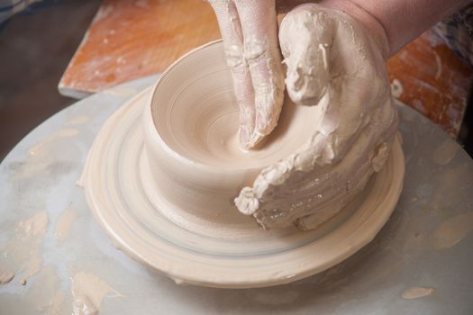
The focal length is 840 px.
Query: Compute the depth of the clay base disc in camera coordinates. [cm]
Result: 58.5 centimeters
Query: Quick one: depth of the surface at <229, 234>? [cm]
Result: 59.0 centimeters
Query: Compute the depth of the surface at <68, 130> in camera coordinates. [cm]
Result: 73.0 centimeters
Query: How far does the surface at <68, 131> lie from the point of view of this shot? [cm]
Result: 72.9 centimeters
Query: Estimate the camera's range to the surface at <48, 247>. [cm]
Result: 63.6 centimeters
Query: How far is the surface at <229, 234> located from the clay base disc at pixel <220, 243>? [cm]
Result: 1.0 centimeters
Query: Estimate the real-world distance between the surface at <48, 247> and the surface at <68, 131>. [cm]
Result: 13.0 centimeters
